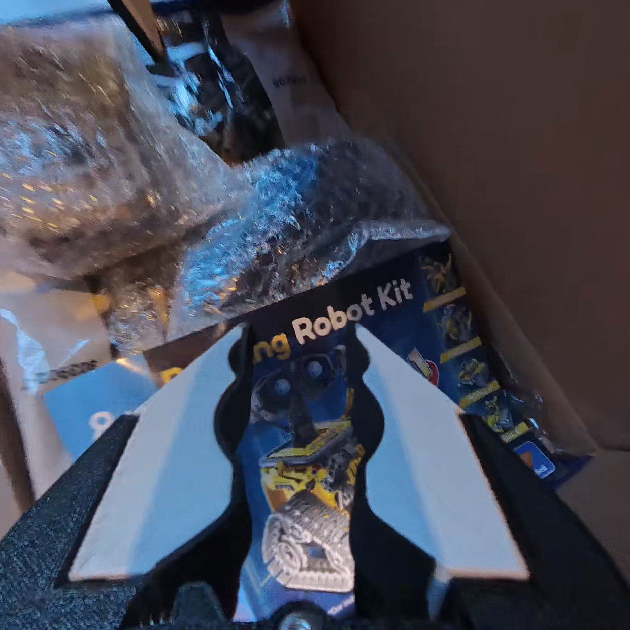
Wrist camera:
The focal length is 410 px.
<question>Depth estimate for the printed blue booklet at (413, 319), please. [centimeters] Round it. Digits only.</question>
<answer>18</answer>
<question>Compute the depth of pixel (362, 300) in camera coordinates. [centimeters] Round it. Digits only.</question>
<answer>18</answer>
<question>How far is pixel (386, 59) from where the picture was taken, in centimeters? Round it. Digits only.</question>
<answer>20</answer>
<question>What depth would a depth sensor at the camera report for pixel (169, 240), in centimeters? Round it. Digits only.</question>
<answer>18</answer>
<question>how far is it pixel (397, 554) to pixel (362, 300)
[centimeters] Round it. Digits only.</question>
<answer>12</answer>
